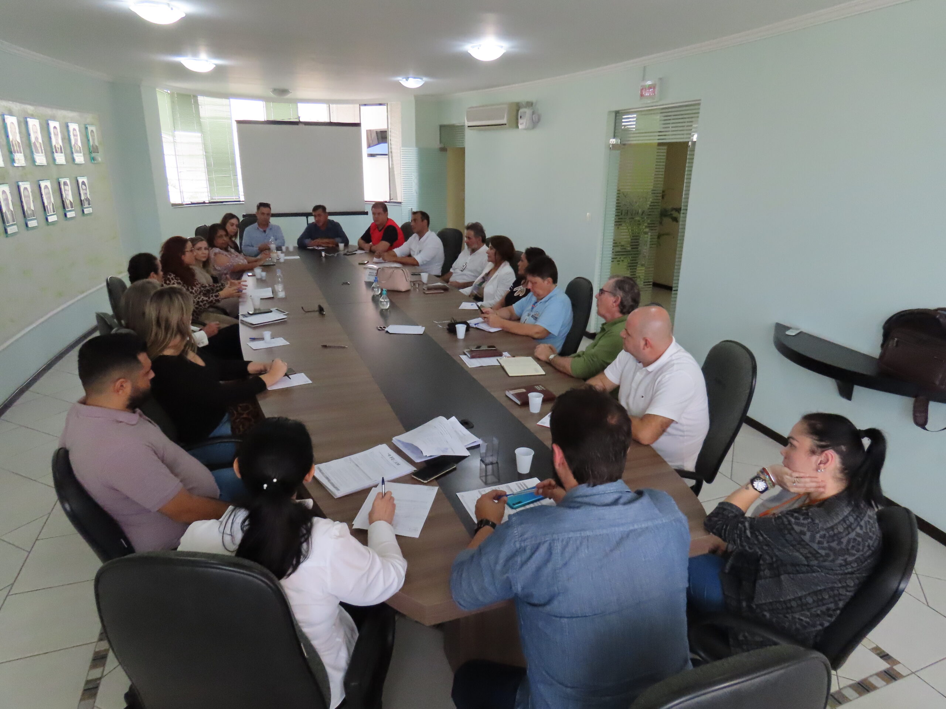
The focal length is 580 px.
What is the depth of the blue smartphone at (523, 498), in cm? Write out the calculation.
Opposite edges: (506, 505), (542, 495)
Physical size parallel to the image plane ≈ 11.6 cm
Apparent size = √((542 − 506)² + (505 − 495)²) = 37 px
Depth = focal length × physical size ÷ apparent size = 580 × 11.6 ÷ 37 = 181.8 cm
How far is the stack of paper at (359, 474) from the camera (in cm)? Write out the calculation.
Opposite edges: (321, 483), (402, 458)
Physical size parallel to the image plane ≈ 29.4 cm
Apparent size = √((402 − 321)² + (483 − 458)²) = 85 px
Depth = focal length × physical size ÷ apparent size = 580 × 29.4 ÷ 85 = 200.6 cm
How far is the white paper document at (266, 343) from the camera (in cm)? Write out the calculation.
Opposite edges: (249, 346), (286, 341)
Physical size parallel to the image plane ≈ 22.1 cm
Apparent size = √((286 − 249)² + (346 − 341)²) = 37 px
Depth = focal length × physical size ÷ apparent size = 580 × 22.1 ÷ 37 = 346.4 cm
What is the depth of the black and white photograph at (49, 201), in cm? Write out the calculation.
Opposite edges: (43, 179), (52, 223)
Physical size parallel to the image plane ≈ 38.6 cm
Apparent size = √((52 − 43)² + (223 − 179)²) = 45 px
Depth = focal length × physical size ÷ apparent size = 580 × 38.6 ÷ 45 = 497.5 cm
